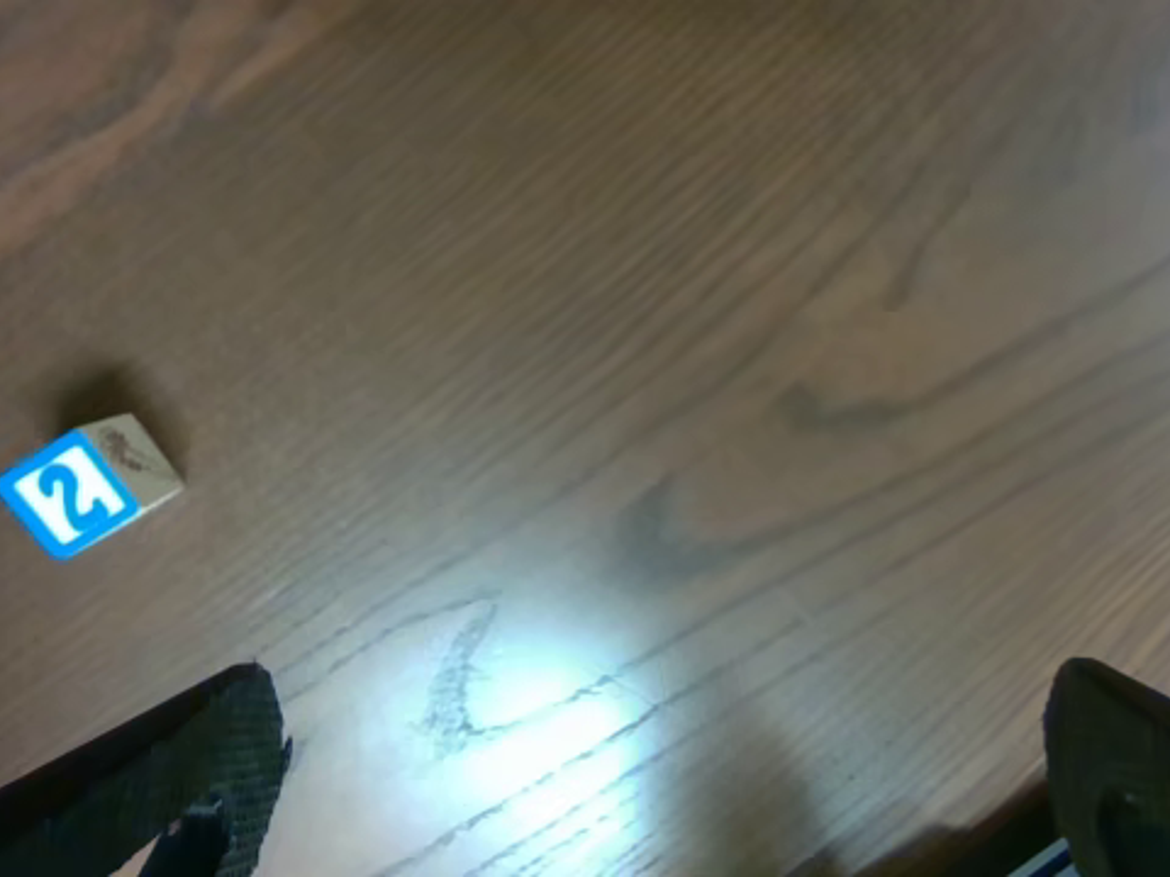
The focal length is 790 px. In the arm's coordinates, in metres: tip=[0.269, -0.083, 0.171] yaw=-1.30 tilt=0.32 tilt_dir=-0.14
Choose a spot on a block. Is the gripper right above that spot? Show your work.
Block: pixel (98, 478)
Spot straight below the gripper: (583, 464)
Gap right in the picture ≈ -0.142 m
Gap up in the picture ≈ 0.003 m
Picture right, in the arm's axes = (cos(yaw), sin(yaw)) = (cos(-1.30), sin(-1.30)) = (0.267, -0.964)
Picture up, in the arm's axes = (-sin(yaw), cos(yaw)) = (0.964, 0.267)
Move = gap right * picture right + gap up * picture up = -0.142 * (0.267, -0.964) + 0.003 * (0.964, 0.267) = (-0.035, 0.138) m
Target = tip + move = (0.269, -0.083) + (-0.035, 0.138) = (0.234, 0.055) m
Distance to move = sqrt((-0.035)^2 + 0.138^2) = 0.142 m
Lined up (within 0.02 m)? 0.142 >= 0.02, so no
